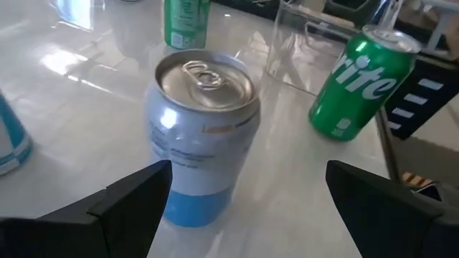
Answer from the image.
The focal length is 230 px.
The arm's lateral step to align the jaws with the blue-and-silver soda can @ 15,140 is 7.1 in left.
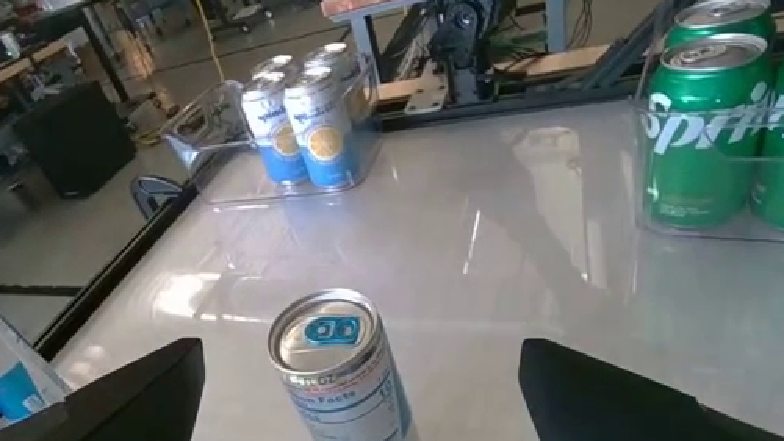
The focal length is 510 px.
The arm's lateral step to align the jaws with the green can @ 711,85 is 9.0 in right.
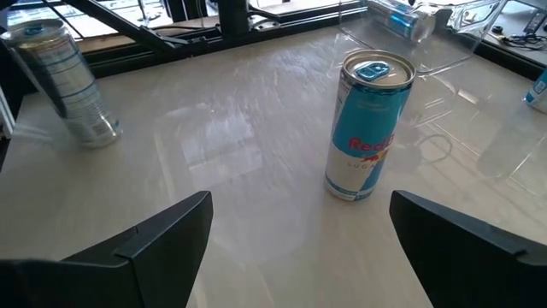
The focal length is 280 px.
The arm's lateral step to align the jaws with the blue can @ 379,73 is 2.4 in right.
